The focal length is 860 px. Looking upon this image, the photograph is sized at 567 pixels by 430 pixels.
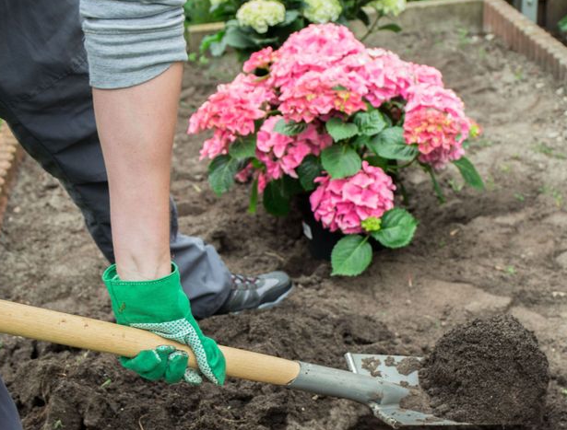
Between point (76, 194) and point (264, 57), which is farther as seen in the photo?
point (264, 57)

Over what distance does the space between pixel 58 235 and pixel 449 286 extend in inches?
67.0

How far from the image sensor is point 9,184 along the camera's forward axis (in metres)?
4.08

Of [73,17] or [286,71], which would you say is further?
[286,71]

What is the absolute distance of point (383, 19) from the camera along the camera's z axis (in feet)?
17.5

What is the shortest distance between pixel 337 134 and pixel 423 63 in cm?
227

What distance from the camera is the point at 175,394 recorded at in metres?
2.55

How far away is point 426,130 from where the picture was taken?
2.98 m

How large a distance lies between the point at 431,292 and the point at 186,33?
2.81 metres

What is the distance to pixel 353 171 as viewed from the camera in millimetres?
2981

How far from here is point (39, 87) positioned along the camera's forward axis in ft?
7.69

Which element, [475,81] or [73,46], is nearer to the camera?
[73,46]

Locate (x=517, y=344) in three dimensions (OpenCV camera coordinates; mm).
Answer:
(647, 359, 2385)

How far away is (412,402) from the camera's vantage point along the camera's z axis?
2460 millimetres

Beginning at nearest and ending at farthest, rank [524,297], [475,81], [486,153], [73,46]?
1. [73,46]
2. [524,297]
3. [486,153]
4. [475,81]

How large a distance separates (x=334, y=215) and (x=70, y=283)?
3.49 feet

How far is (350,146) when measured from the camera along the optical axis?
3.07 m

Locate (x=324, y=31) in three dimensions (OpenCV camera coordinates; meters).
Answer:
(0.15, -0.68, 3.19)

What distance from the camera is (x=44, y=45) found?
2.34 meters

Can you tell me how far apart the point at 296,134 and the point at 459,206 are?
885mm

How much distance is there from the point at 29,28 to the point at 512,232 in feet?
6.56

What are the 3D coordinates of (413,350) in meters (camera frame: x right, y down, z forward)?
(0.42, 0.44, 2.79)

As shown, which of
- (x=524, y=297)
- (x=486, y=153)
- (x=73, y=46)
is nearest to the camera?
(x=73, y=46)
